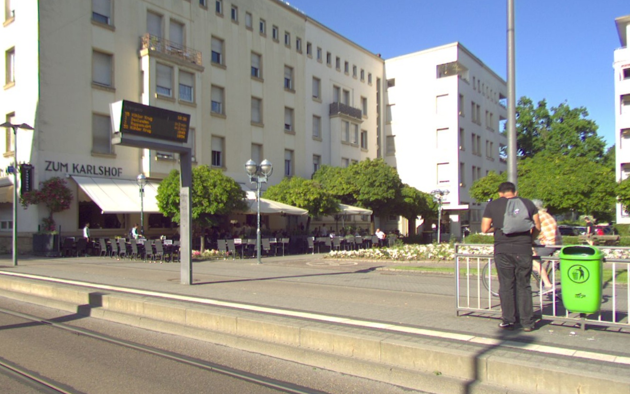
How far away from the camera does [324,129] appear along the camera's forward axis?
42.3 meters

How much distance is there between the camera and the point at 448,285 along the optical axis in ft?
37.2

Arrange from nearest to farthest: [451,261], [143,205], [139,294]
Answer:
[139,294] < [451,261] < [143,205]

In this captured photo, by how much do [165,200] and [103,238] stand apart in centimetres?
595

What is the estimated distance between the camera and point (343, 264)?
17.7 metres

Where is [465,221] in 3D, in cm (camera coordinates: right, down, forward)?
(1505, 246, 5017)

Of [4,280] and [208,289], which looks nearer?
[208,289]

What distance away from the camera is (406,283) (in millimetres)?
11583

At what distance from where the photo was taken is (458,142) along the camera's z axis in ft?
157

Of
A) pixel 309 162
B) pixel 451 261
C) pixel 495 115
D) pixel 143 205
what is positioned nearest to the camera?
pixel 451 261

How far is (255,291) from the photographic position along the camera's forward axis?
8.95 metres

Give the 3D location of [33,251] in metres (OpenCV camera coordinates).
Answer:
(-13.05, 2.44, 20.68)

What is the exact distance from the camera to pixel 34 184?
2158 cm

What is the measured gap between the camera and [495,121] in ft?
192

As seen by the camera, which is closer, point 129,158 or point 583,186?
point 129,158

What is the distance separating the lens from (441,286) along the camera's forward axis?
36.0 feet

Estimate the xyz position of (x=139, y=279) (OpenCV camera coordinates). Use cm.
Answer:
(-423, 193, 1105)

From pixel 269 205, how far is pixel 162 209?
6134 mm

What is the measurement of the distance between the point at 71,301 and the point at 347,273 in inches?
336

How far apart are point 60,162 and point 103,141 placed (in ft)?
9.57

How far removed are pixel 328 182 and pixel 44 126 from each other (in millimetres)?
20214

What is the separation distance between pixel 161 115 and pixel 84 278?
15.4 ft

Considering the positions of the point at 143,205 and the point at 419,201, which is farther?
the point at 419,201
